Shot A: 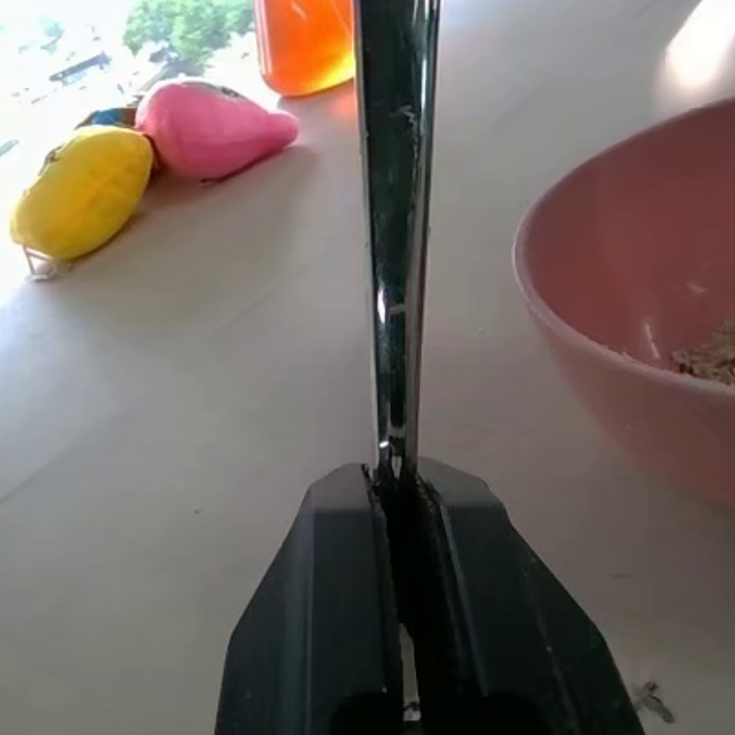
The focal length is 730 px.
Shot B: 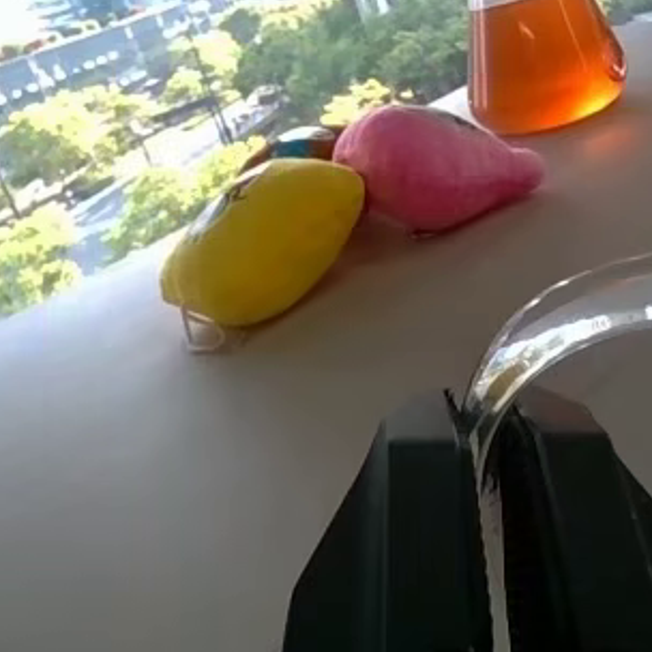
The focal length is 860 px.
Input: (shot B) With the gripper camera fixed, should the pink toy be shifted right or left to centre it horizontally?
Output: left
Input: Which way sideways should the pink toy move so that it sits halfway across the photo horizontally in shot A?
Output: right
